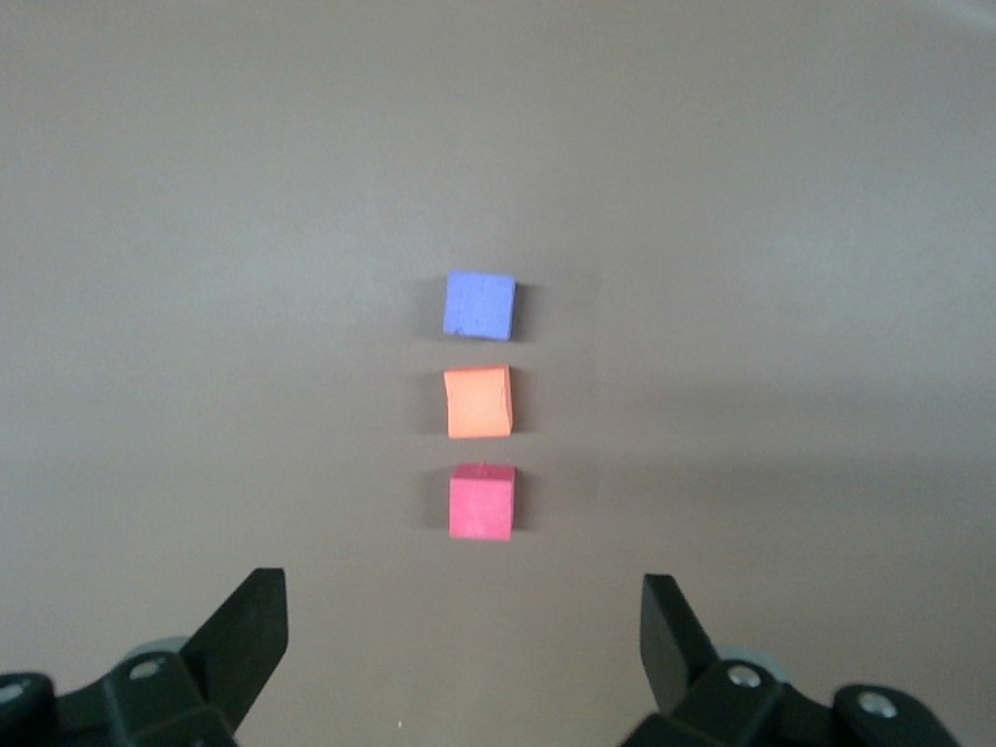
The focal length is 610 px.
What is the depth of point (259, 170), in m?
0.626
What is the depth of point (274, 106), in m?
0.619
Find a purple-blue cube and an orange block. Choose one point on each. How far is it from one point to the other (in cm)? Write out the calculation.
Purple-blue cube: pixel (478, 305), depth ≈ 56.6 cm
Orange block: pixel (478, 402), depth ≈ 57.4 cm
Difference in the image plane ≈ 9.1 cm
Depth difference = 57.4 - 56.6 = 0.8 cm
Distance = √(difference in the image plane² + depth difference²) = √(9.1² + 0.8²) = 9.1 cm
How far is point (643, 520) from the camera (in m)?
0.637
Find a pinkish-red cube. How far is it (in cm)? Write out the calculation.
Position in the image: (484, 501)
Opposite edges: (448, 501), (513, 503)
Apparent size = √((513 - 448)² + (503 - 501)²) = 65 px
Physical size ≈ 6.3 cm
Distance = focal length × physical size / apparent size = 610 × 6.3 / 65 = 59.1 cm
